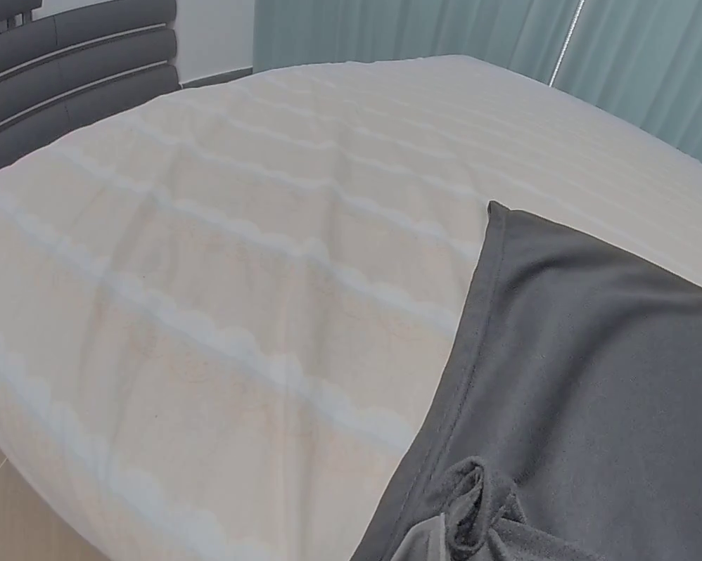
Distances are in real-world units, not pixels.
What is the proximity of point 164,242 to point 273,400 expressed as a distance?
139mm

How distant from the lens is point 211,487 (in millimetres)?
132

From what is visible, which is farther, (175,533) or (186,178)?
(186,178)

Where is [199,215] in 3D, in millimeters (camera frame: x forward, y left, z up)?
(261, 107, 46)

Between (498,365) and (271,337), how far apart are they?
0.116m

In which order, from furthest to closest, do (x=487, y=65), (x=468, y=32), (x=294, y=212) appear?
(x=468, y=32) > (x=487, y=65) > (x=294, y=212)

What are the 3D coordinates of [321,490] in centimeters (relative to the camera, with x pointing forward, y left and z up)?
(13.2, 1.5, -8.1)

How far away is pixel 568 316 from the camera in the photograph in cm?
20.3

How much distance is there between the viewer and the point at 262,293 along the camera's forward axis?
208 millimetres

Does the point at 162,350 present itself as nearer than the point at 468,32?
Yes

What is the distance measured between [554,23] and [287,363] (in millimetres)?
1703

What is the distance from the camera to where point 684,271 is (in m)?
0.281

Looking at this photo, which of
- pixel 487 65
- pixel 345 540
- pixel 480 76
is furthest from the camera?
pixel 487 65

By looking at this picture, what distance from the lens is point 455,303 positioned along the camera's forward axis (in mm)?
215

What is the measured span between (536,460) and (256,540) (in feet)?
0.398

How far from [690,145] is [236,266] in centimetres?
177.7

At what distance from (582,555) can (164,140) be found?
17.47 inches

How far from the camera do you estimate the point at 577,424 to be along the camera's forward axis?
14.7 cm

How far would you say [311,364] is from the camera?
175 millimetres

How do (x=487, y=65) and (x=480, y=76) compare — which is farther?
(x=487, y=65)

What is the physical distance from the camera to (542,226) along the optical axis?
0.928 ft

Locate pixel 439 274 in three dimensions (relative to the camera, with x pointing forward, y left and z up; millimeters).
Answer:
(234, -56, 5)

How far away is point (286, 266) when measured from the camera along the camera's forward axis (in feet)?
0.740
